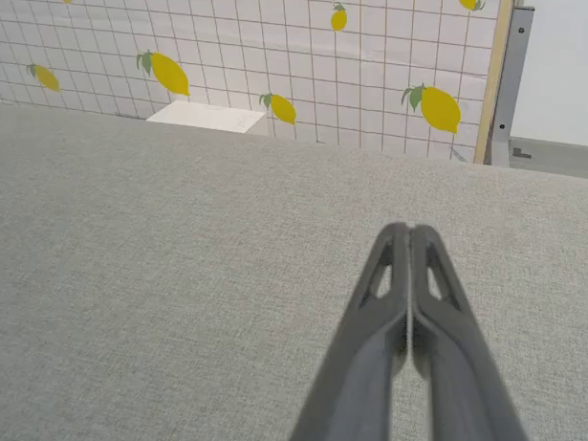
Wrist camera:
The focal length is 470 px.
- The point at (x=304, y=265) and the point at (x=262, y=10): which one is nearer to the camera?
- The point at (x=304, y=265).
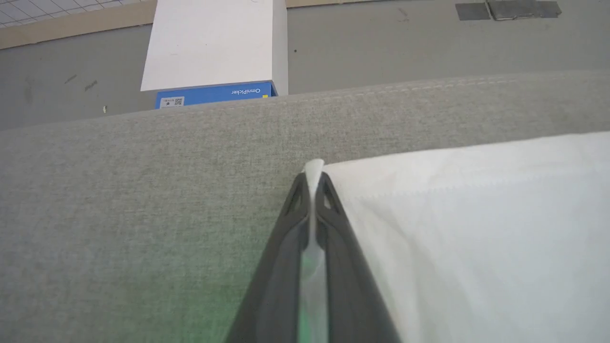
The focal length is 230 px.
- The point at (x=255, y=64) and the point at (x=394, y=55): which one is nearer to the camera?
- The point at (x=255, y=64).
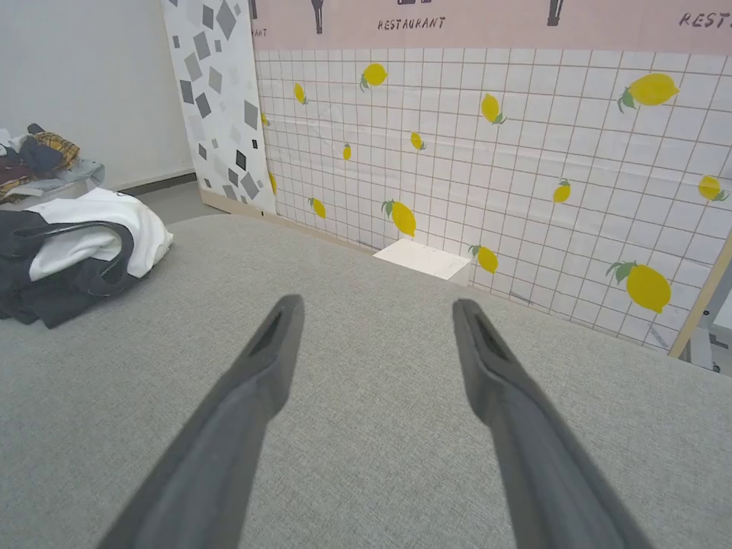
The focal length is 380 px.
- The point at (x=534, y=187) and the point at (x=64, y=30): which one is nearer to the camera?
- The point at (x=534, y=187).
